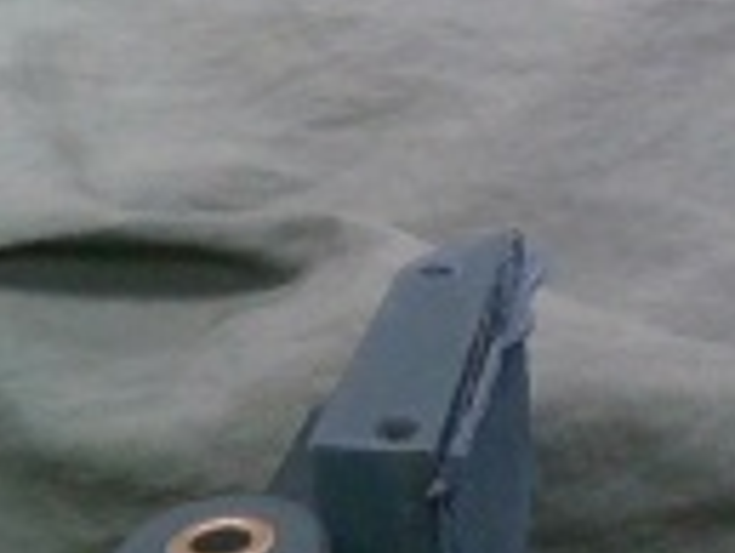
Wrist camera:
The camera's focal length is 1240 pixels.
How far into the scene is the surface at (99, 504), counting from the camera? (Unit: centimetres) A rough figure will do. 14 centimetres
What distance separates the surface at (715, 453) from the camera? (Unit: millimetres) 133 millimetres
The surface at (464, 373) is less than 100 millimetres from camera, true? yep
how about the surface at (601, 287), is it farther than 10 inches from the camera nope
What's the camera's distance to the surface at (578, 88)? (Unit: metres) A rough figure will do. 0.17 metres
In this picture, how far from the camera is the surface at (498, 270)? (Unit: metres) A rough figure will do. 0.10 metres
